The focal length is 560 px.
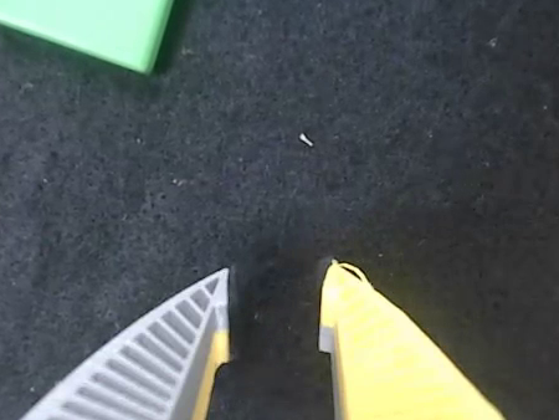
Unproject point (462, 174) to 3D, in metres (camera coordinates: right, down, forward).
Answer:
(0.044, -0.009, 0.137)

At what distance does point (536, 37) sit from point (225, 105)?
0.245 ft

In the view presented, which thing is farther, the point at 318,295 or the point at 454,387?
the point at 318,295

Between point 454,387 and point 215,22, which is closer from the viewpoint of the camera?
point 454,387

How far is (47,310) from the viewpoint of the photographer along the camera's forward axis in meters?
0.13

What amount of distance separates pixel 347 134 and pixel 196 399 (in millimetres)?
68

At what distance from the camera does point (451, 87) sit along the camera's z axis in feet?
0.44

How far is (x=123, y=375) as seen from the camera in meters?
0.10

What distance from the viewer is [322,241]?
136mm

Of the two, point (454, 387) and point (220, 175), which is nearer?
point (454, 387)

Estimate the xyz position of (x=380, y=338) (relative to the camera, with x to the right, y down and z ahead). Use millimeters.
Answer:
(19, 24, 105)

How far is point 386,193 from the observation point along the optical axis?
0.14 metres

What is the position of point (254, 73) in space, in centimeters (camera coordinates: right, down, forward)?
(-0.6, -3.1, 13.0)

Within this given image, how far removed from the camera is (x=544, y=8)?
13.4 centimetres

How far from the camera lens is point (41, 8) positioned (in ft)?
0.38

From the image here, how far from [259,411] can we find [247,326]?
0.02 metres

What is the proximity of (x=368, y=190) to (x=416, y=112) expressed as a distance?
0.071ft

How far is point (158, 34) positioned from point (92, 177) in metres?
0.04

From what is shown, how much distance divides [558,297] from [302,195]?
0.07m

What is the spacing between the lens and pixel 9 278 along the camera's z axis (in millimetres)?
130

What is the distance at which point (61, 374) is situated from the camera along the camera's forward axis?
13.4cm
